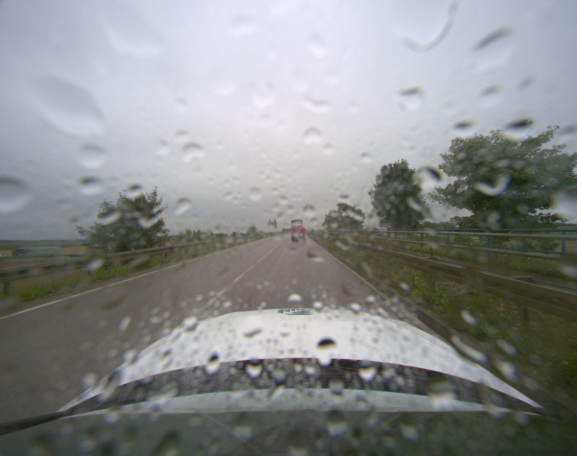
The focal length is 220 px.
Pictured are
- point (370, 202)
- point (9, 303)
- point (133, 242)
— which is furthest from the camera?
point (370, 202)

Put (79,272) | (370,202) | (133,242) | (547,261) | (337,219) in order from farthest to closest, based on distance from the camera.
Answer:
(337,219) > (370,202) > (133,242) > (79,272) > (547,261)

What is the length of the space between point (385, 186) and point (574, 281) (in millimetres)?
15691

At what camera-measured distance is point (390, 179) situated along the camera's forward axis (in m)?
19.9

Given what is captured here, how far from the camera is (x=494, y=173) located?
926 cm

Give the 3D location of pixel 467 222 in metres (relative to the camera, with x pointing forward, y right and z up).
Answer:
(10.32, 8.34, 0.17)

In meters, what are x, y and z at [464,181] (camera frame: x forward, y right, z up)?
(10.07, 8.02, 2.07)

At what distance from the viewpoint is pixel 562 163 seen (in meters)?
7.83

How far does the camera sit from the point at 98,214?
14.1 m

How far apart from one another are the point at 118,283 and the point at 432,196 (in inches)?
551

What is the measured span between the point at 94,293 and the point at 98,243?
38.2 feet

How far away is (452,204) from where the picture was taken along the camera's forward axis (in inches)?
460

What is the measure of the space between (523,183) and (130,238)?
20265 mm

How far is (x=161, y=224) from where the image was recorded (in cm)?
1477

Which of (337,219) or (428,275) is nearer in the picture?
(428,275)

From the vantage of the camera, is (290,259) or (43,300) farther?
(290,259)

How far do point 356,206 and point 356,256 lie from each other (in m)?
28.7

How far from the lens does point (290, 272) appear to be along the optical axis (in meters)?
7.39

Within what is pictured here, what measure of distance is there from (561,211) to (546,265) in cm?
553

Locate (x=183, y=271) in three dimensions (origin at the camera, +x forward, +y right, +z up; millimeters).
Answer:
(7850, -3951, -1617)

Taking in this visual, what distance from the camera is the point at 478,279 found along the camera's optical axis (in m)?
3.39

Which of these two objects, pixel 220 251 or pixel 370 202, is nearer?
pixel 220 251

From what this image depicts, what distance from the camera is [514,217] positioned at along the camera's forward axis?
906cm
